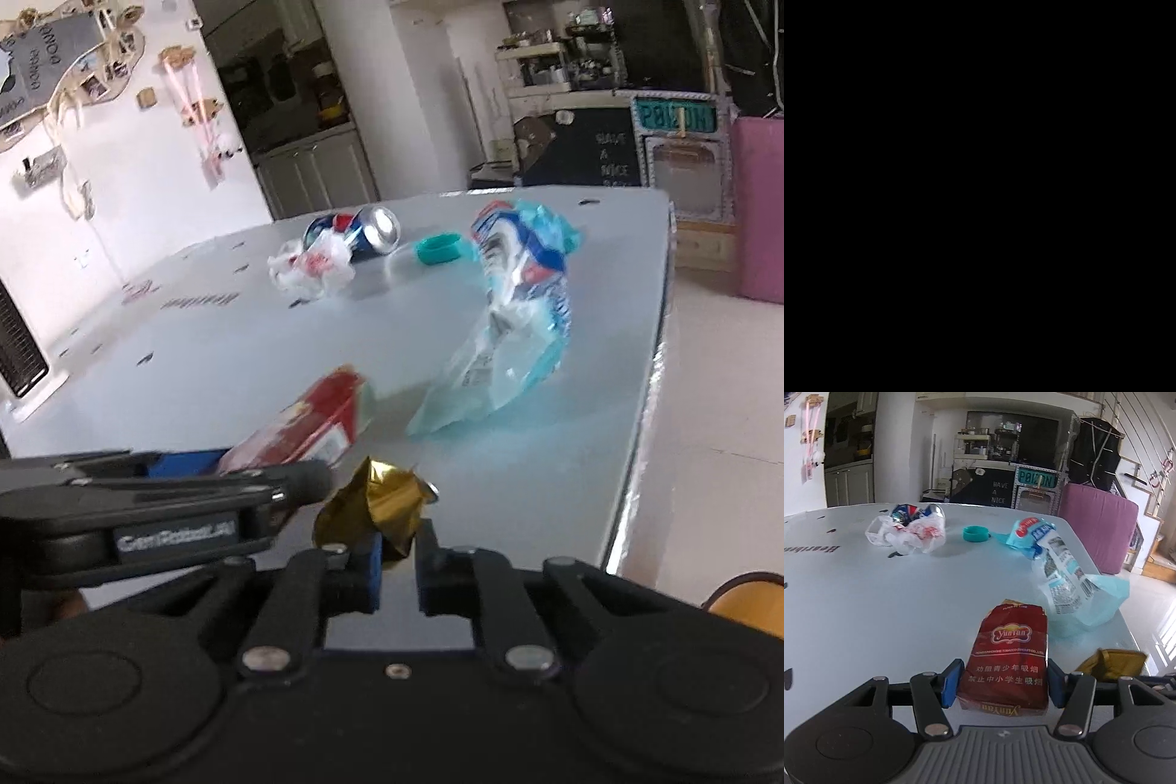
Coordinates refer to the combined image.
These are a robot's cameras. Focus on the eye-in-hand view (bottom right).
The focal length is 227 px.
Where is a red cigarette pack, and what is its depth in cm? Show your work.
Position in the image: (1010, 651)
Endpoints: (969, 657), (1046, 658)
Apparent span = √((1046 - 969)² + (658 - 657)²) = 77 px
Actual span ≈ 4.8 cm
Depth = focal length × actual span / apparent span = 227 × 4.8 / 77 = 14.2 cm
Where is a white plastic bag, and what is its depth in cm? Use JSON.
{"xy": [907, 533], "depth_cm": 28.4}
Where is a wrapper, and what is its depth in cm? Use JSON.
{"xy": [1113, 661], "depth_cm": 14.4}
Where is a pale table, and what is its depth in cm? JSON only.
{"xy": [853, 608], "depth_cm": 22.2}
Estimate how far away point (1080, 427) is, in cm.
137.0
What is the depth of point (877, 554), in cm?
32.4
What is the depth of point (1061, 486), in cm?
176.0
